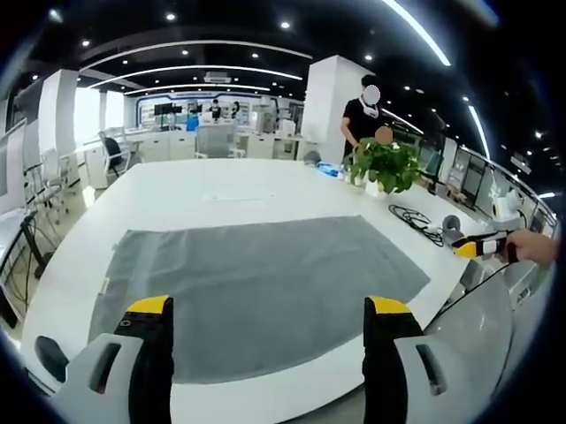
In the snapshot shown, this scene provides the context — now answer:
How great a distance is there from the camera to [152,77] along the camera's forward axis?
3.867m

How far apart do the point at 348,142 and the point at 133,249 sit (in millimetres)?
1815

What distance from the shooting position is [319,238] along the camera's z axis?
46.1cm

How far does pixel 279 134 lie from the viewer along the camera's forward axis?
119.87 inches

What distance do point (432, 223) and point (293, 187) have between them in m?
0.708

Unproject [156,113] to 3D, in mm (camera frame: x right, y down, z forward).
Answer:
(-3673, -3152, 4302)

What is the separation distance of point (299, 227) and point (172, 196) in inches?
16.86

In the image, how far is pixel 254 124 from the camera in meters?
3.612

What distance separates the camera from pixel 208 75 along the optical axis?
4.618 metres

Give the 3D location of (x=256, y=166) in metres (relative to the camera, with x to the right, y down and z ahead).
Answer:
(-0.104, -0.268, 1.003)

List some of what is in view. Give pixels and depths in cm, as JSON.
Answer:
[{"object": "white table", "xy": [220, 190], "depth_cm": 65.5}, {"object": "person", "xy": [363, 111], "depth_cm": 147.1}, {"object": "grey towel", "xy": [256, 282], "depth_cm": 31.3}, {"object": "potted plant", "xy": [385, 162], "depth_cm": 70.5}]

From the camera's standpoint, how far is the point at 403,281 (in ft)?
1.119

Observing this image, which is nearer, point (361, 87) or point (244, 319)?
point (244, 319)

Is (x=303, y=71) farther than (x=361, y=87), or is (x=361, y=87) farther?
(x=303, y=71)

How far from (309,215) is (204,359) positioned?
0.475 m

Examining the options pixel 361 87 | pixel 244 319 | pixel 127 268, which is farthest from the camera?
pixel 361 87

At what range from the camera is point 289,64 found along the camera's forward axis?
3707 mm

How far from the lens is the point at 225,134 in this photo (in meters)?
2.419
